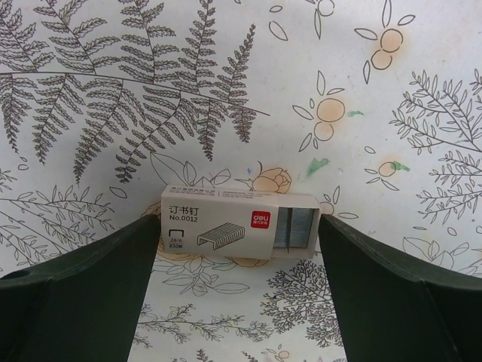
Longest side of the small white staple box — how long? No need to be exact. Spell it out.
seven centimetres
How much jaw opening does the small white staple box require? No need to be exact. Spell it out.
three centimetres
